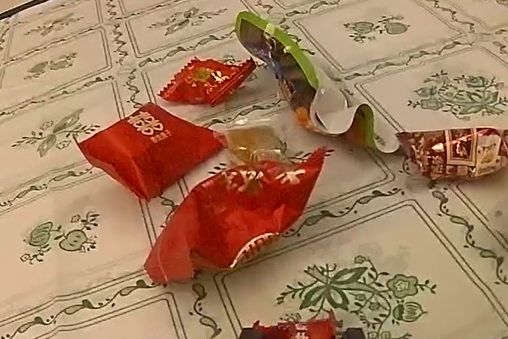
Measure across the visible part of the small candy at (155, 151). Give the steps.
True size ≈ 3.4 cm
Endpoints: (130, 115), (175, 179)
Apparent size = √((175 - 130)² + (179 - 115)²) = 78 px
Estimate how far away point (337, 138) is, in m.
0.25
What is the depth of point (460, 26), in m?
0.31
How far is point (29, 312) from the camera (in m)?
0.20
